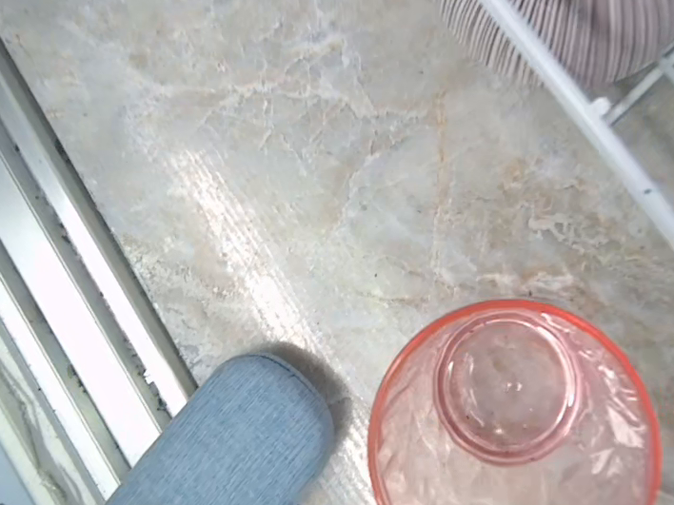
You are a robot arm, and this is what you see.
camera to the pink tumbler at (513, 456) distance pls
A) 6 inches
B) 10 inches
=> B) 10 inches
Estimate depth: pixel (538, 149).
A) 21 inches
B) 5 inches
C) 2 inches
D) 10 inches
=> D) 10 inches
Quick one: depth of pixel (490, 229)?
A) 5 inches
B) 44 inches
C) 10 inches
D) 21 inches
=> C) 10 inches
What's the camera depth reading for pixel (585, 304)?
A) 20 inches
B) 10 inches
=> B) 10 inches
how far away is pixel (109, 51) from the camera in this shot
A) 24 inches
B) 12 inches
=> B) 12 inches
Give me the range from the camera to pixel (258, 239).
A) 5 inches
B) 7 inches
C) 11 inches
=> C) 11 inches
